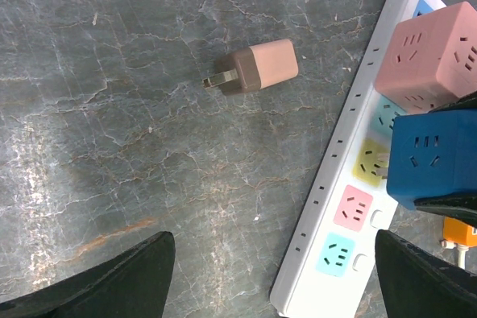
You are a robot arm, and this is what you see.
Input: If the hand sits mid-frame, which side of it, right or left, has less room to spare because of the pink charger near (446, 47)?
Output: Right
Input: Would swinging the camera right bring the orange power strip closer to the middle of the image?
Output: Yes
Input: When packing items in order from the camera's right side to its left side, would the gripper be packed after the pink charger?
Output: Yes
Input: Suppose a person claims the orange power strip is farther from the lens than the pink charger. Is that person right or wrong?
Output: Right
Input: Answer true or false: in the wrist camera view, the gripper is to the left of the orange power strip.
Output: True
